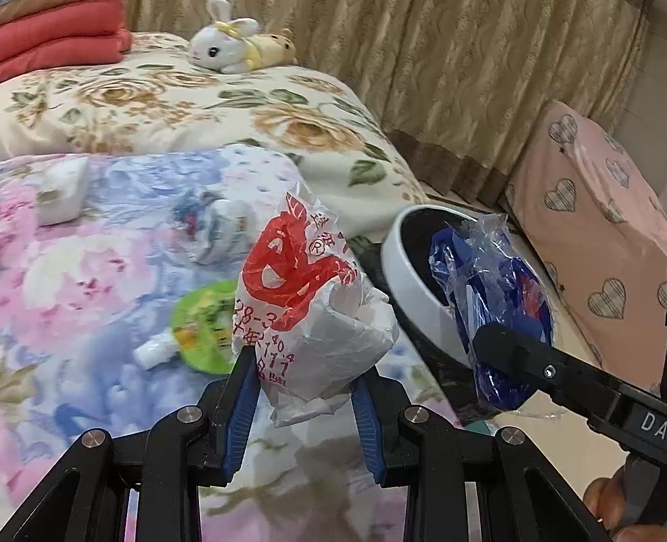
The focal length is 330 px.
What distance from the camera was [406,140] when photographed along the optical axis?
5.266 ft

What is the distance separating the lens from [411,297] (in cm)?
25.3

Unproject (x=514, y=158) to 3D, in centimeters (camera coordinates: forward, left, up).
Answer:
(164.0, -106.9, 64.8)

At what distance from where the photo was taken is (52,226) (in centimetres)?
22.0

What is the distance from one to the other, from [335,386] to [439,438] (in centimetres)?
3.9

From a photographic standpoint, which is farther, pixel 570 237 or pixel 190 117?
pixel 570 237

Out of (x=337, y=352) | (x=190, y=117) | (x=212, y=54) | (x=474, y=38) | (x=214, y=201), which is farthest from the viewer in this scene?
(x=474, y=38)

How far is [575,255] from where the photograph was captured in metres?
1.289

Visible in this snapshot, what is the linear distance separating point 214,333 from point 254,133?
0.364 m

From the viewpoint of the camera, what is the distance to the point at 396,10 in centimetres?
110.4

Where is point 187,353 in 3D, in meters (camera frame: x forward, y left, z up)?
(0.171, 0.082, -0.048)

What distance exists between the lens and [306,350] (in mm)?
90

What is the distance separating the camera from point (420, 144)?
1.616m

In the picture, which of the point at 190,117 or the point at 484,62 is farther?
the point at 484,62

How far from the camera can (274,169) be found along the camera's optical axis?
0.392 metres

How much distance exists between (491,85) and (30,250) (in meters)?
1.861

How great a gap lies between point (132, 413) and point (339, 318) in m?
0.146

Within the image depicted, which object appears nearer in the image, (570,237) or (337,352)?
(337,352)

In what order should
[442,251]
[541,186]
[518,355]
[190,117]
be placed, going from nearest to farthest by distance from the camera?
[518,355]
[442,251]
[190,117]
[541,186]

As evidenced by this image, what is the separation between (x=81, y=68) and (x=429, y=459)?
904mm

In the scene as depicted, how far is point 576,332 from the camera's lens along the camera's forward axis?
4.080 ft

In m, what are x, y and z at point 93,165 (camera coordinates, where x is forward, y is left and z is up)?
(0.292, 0.273, 0.123)

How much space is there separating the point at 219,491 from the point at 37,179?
38.2 cm
